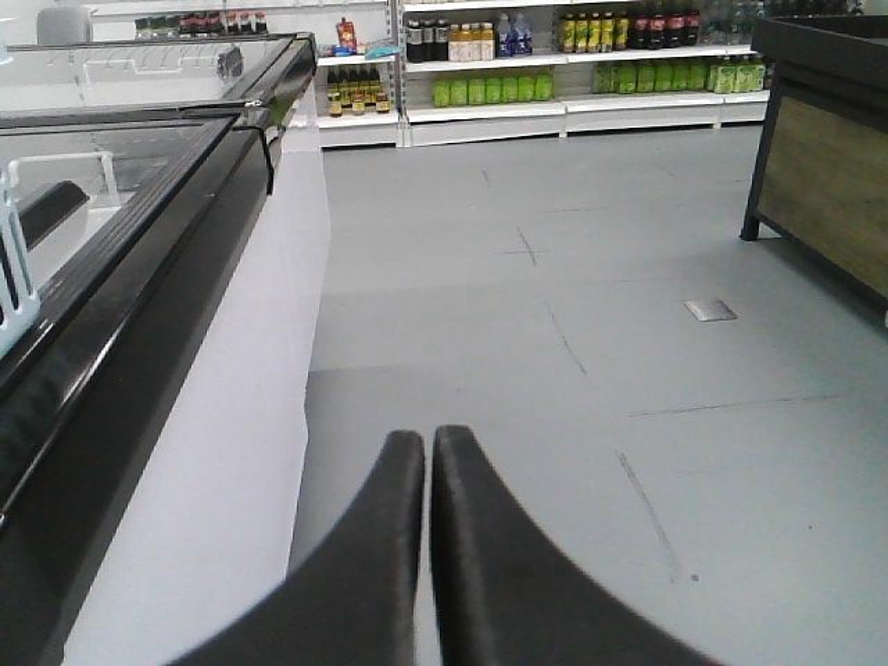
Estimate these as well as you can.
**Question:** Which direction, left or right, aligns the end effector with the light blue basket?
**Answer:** Left

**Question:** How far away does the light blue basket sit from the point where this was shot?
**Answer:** 35.2 cm

